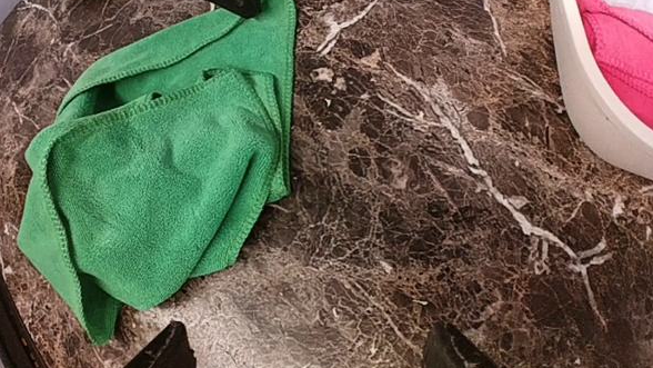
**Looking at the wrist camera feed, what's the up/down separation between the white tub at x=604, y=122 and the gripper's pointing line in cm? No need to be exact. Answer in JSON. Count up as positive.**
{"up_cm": 3}

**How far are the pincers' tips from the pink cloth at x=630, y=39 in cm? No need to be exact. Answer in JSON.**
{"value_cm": 22}

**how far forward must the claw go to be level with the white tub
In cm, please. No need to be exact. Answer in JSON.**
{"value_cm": 8}

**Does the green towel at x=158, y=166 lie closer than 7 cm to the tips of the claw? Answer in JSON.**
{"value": false}

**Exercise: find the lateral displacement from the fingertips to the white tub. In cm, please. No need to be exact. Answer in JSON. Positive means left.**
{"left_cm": -15}

